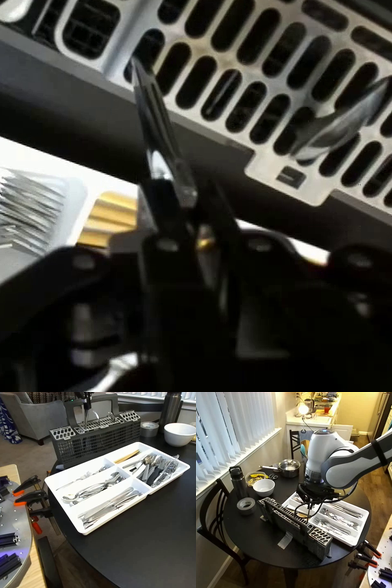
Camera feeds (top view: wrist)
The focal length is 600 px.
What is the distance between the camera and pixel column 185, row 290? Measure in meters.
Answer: 0.107
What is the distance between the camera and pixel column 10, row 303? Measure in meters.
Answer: 0.104
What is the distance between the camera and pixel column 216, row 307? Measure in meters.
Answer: 0.104
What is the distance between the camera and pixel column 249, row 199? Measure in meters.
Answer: 0.442
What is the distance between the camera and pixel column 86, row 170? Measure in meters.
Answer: 0.358
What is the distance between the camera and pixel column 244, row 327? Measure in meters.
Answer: 0.125
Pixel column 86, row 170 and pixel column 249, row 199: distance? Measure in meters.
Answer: 0.133
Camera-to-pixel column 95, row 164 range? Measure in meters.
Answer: 0.401
